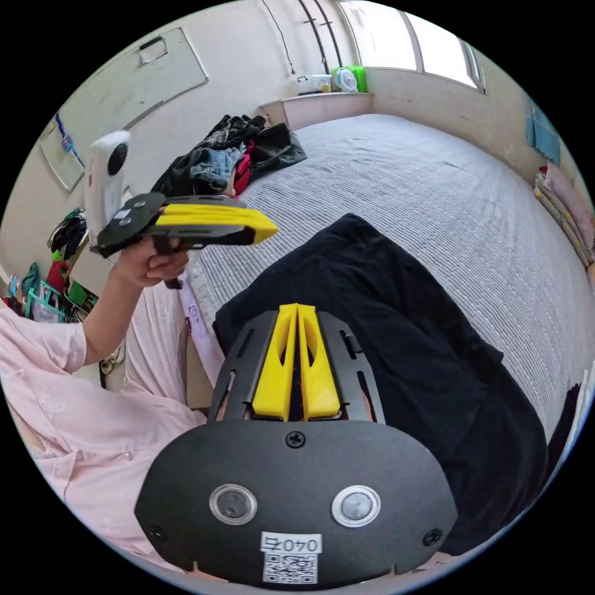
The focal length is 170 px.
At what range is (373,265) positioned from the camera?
0.849 feet

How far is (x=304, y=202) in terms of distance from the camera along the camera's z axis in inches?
16.37

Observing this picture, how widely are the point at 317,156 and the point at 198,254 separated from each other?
61.7 centimetres

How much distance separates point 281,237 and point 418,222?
1.045ft

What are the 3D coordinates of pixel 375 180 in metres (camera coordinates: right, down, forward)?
(0.231, -0.377, 0.421)

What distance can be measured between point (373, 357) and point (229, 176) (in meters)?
0.613

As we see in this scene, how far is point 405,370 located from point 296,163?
2.495ft

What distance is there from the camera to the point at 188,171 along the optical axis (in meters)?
0.357

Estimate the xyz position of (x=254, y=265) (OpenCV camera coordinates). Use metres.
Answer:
(-0.093, -0.078, 0.343)

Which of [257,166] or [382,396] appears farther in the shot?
[257,166]

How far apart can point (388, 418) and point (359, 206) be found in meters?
0.431

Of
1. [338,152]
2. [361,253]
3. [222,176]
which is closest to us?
[361,253]

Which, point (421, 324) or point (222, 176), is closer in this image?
point (421, 324)

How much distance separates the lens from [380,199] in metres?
0.376

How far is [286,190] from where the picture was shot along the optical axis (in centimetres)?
46.5

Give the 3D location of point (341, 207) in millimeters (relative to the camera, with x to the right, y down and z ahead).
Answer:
(100, -236, 382)

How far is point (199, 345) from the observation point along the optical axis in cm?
30.4

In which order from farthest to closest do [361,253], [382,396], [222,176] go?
[222,176] → [361,253] → [382,396]

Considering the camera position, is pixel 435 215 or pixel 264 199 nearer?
pixel 435 215

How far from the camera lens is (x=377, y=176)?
43.2cm

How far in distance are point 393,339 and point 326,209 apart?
0.334 meters

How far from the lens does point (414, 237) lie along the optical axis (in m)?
0.303

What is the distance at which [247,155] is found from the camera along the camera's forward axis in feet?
1.633
